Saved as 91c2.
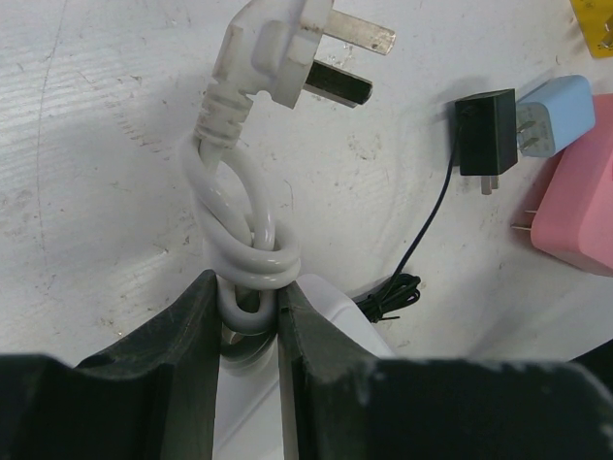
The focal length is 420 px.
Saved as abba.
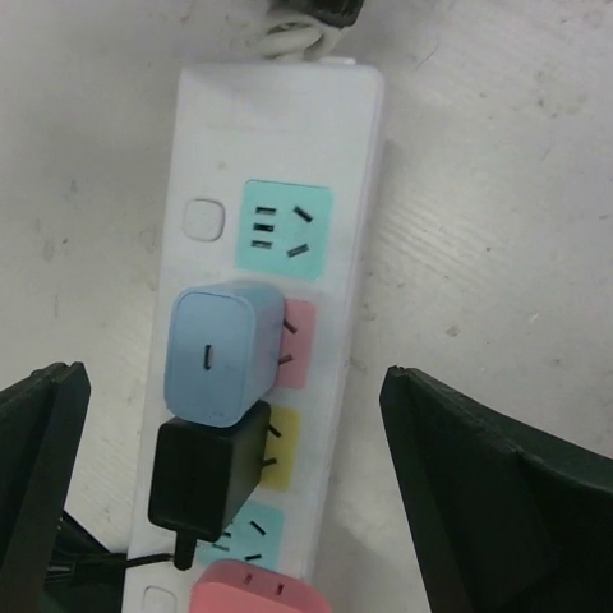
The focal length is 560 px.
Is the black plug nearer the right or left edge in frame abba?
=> left
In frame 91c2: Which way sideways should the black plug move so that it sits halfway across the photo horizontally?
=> left
